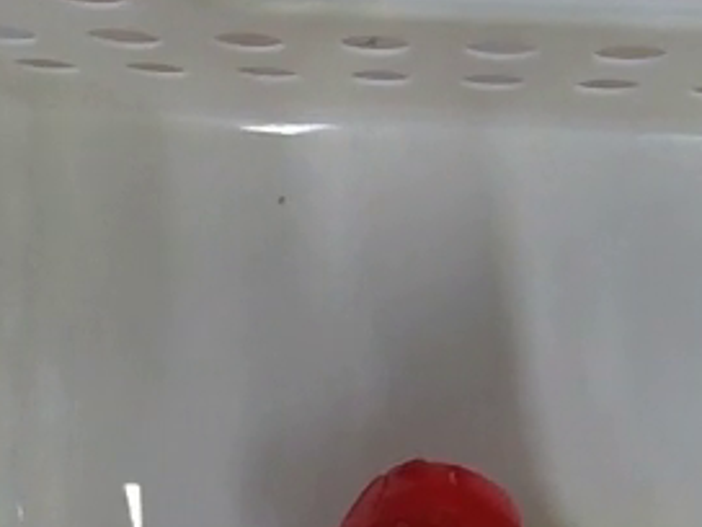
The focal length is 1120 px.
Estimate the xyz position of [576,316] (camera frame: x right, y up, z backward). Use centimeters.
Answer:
(3.4, -0.8, -16.7)

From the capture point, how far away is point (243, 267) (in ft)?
0.56

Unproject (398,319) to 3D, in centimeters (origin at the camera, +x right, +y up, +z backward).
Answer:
(0.7, -0.9, -16.9)

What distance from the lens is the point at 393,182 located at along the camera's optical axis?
16.9cm

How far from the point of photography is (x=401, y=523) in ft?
0.46

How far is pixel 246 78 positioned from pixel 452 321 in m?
0.05

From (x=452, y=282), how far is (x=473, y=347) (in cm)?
1.0

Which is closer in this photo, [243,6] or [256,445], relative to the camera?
[243,6]

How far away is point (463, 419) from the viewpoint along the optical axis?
16.8cm

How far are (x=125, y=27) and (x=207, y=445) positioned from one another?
0.221 feet

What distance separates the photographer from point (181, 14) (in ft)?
0.41

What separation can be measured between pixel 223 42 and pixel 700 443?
3.58 inches

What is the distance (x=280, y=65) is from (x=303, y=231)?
0.03 metres

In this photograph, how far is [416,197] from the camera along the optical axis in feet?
0.55

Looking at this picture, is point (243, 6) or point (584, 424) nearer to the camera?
point (243, 6)

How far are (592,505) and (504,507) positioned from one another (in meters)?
0.03

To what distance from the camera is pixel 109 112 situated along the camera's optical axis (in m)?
0.17

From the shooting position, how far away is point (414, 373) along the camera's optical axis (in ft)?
0.55

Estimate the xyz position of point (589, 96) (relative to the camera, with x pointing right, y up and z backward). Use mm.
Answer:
(32, 22, -152)

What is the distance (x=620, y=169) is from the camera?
0.17 meters
